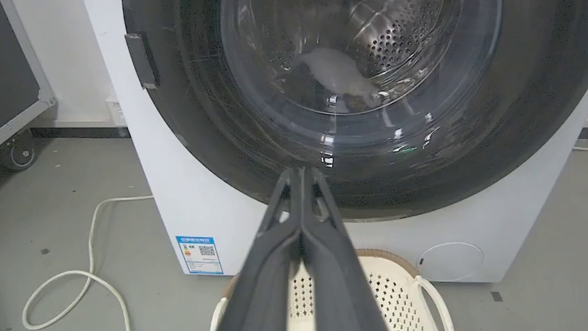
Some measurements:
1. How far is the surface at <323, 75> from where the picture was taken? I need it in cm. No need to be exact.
It's roughly 44 centimetres from the lens.
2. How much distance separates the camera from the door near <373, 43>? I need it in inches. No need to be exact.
It's 16 inches away.
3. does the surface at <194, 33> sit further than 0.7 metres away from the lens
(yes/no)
no
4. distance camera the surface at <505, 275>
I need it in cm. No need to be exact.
About 66 centimetres.
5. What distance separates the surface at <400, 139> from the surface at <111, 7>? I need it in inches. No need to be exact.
Around 15 inches.
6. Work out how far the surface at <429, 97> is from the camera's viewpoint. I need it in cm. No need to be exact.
Approximately 42 centimetres.
